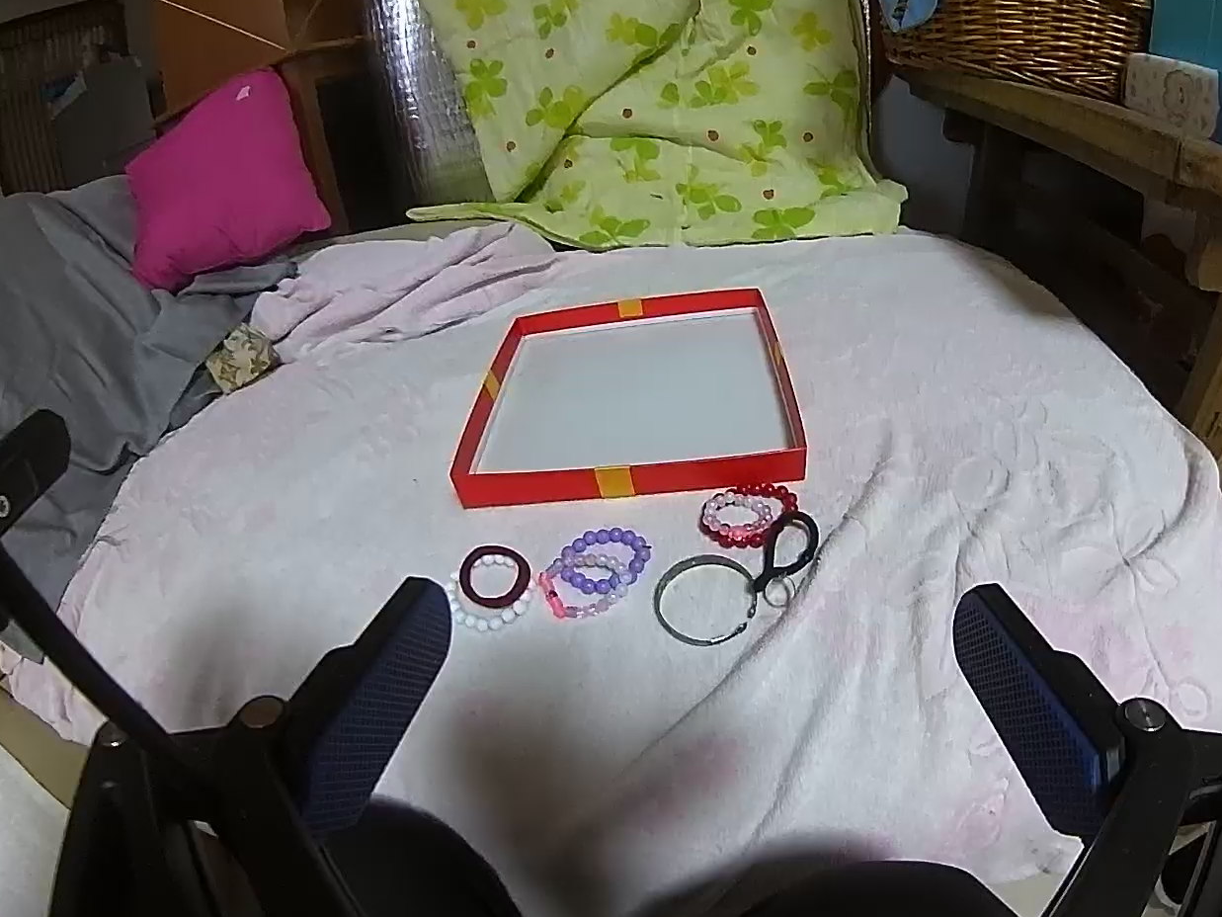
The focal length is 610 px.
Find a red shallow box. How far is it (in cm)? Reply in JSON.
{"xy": [674, 375], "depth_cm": 55.3}
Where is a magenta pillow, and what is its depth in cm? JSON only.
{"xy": [223, 189], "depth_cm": 72.5}
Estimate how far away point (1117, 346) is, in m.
0.761
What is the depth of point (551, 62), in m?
0.935
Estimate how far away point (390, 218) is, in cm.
114.4
